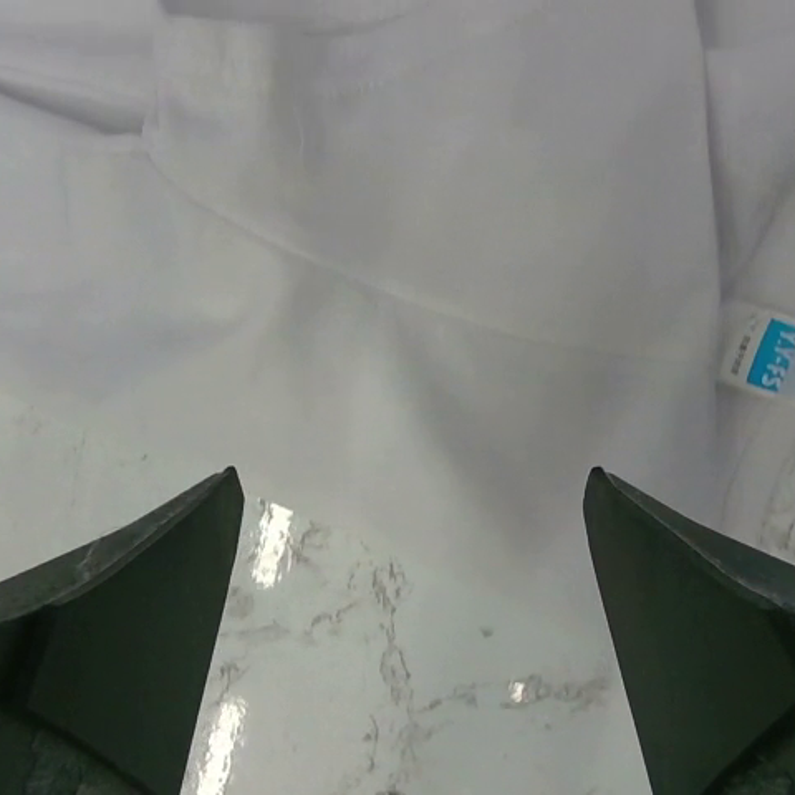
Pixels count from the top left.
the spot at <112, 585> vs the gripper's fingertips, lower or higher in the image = lower
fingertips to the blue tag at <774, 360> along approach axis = 5.4 cm
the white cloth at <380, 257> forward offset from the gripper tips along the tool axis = 9.8 cm
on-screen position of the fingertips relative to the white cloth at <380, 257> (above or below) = below
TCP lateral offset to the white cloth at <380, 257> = 1.1 cm to the left
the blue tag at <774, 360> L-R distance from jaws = 11.0 cm to the right
